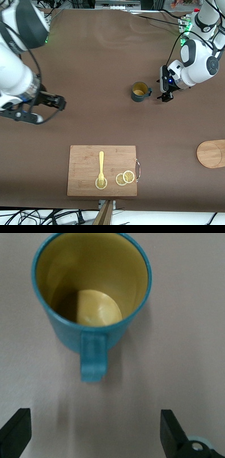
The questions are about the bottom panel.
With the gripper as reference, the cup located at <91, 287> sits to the left.
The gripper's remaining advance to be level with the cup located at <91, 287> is 0.079 m.
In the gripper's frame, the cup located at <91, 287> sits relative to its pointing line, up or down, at 0.101 m up.
